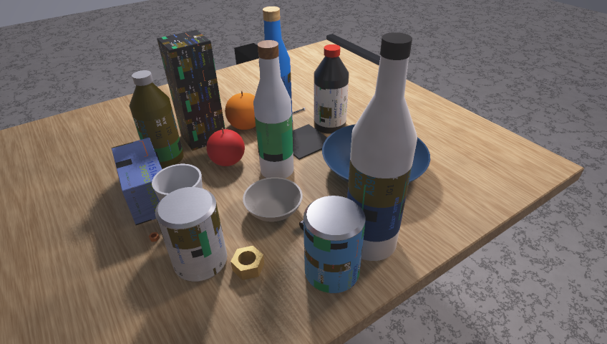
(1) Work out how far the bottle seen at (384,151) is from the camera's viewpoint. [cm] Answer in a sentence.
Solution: I'd estimate 44.2 centimeters.
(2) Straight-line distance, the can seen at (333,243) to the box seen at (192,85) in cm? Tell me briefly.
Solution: Best guess: 40.7 centimeters.
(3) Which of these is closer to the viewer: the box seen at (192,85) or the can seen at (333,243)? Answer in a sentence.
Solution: The can is the nearer one.
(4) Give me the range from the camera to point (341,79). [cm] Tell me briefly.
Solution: Somewhere near 74.1 centimeters.
